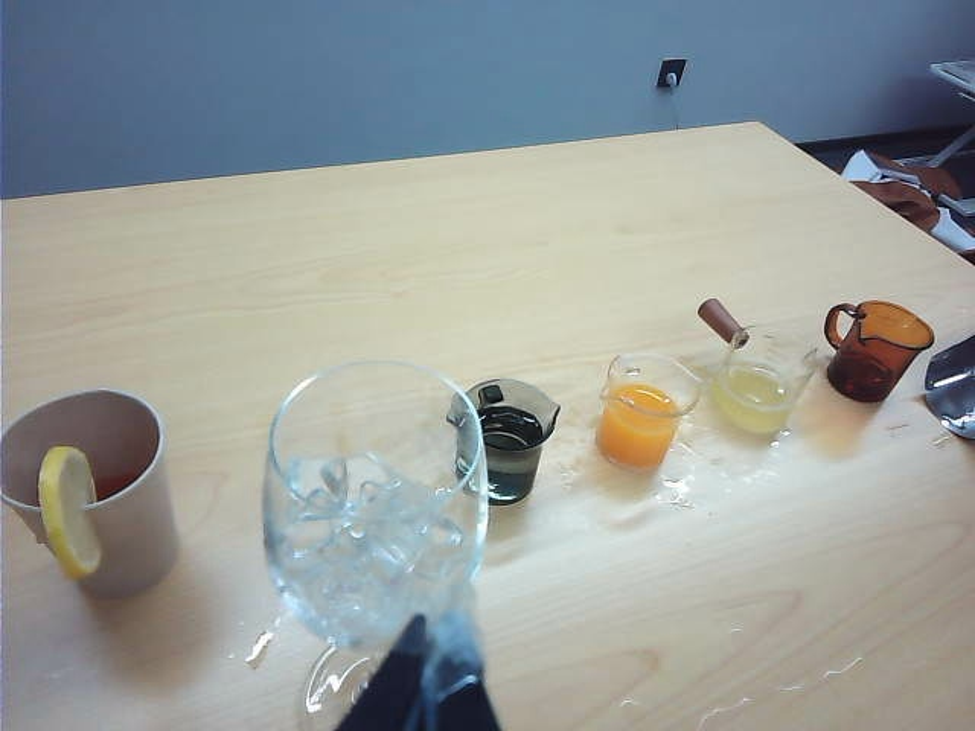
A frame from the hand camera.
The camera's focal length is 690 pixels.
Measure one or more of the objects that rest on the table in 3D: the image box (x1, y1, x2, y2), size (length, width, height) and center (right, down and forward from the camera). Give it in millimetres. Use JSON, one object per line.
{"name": "orange juice glass beaker", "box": [596, 353, 701, 469], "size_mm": [125, 68, 48], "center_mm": [119, 17, 499]}

